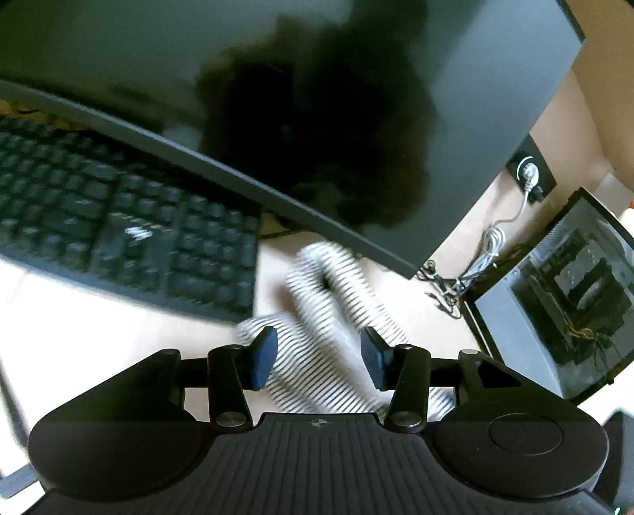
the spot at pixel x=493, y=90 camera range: 20.3 centimeters
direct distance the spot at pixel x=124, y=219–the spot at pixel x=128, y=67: 11.8 centimeters
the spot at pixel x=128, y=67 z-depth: 14.2 centimeters
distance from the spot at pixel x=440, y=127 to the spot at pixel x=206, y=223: 22.0 centimeters
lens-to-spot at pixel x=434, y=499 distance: 3.8 centimeters
